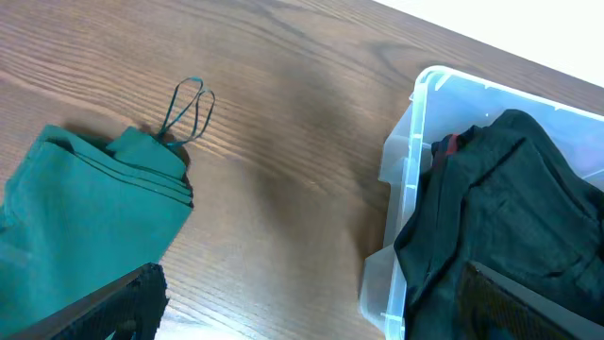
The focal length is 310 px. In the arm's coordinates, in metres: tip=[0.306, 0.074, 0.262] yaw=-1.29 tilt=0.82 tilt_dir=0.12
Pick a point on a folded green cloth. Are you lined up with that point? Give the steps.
Folded green cloth: at (85, 227)
Going straight down, the gripper lands at: (262, 282)
Offset right in the image ≈ -0.191 m
Offset up in the image ≈ 0.053 m
Image right, in the arm's axes = (cos(yaw), sin(yaw)) = (cos(-1.29), sin(-1.29)) = (0.277, -0.961)
Image up, in the arm's axes = (-sin(yaw), cos(yaw)) = (0.961, 0.277)
Move = offset right * image right + offset up * image up = -0.191 * (0.277, -0.961) + 0.053 * (0.961, 0.277) = (-0.002, 0.198) m
Goal = tip + move = (0.306, 0.074) + (-0.002, 0.198) = (0.304, 0.272) m
Distance to move = sqrt((-0.002)^2 + 0.198^2) = 0.198 m
Lined up (within 0.02 m)? 0.198 >= 0.02, so no
